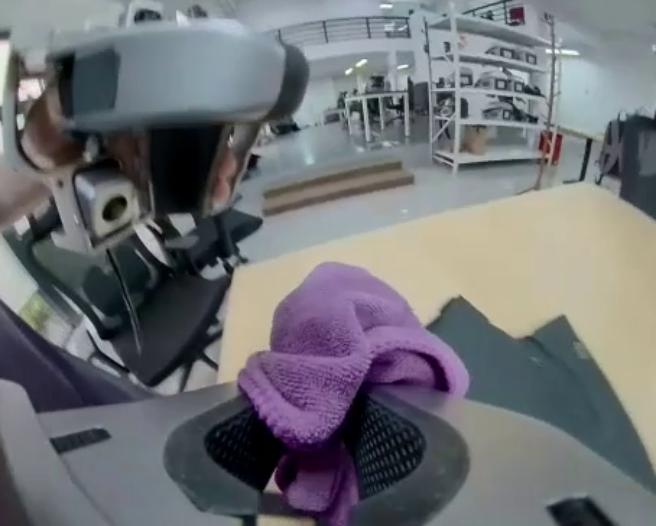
<question>How far off is pixel 337,233 from whoever took this picture (millimeters)?</question>
<answer>I'd estimate 2030 mm.</answer>
<question>How far off is pixel 463,312 from whoever took this picture (millimeters)?</question>
<answer>I'd estimate 171 mm.</answer>
<question>How far off is pixel 312,256 from whoever took this picture (millimeters)?</question>
<answer>I'd estimate 365 mm.</answer>
<question>How far off is pixel 411,190 from whoever took this picture (millimeters)?</question>
<answer>I'd estimate 2340 mm.</answer>
<question>How far off is pixel 408,409 from whoever took this picture (millimeters)?</question>
<answer>I'd estimate 65 mm.</answer>
<question>How far off is pixel 494,330 from whoever took this picture (millimeters)?</question>
<answer>I'd estimate 151 mm.</answer>
<question>Give me the range from the camera to pixel 392,213. (in millimeters)</question>
<answer>I'd say 2093 mm.</answer>
